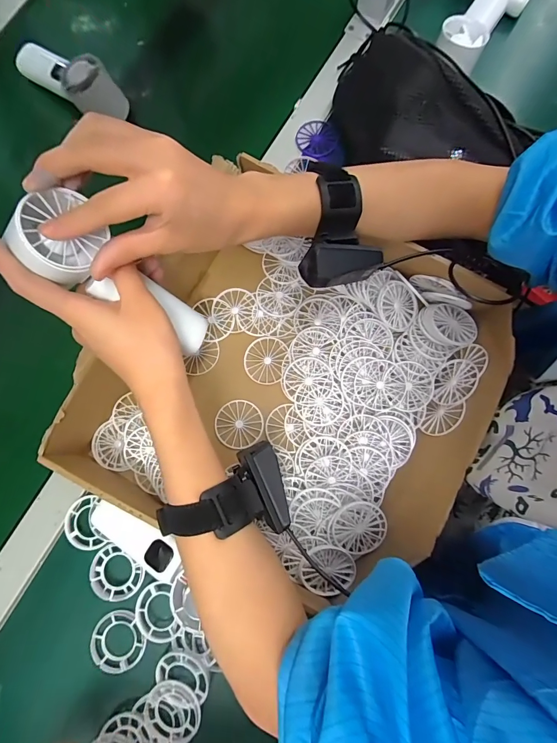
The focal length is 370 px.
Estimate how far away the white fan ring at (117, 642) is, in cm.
35.6
